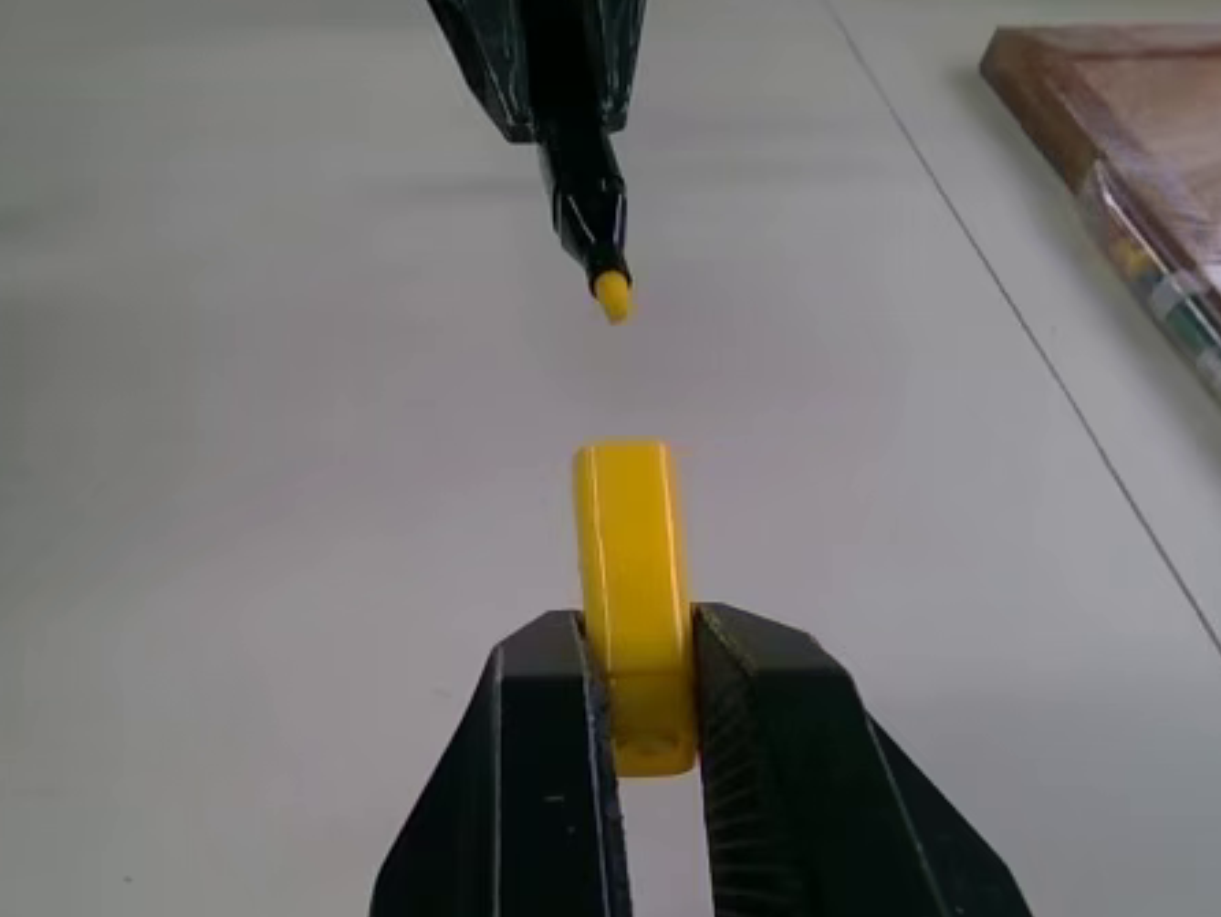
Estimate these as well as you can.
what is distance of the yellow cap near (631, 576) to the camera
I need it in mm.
~98 mm

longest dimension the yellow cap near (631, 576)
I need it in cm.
~3.2 cm

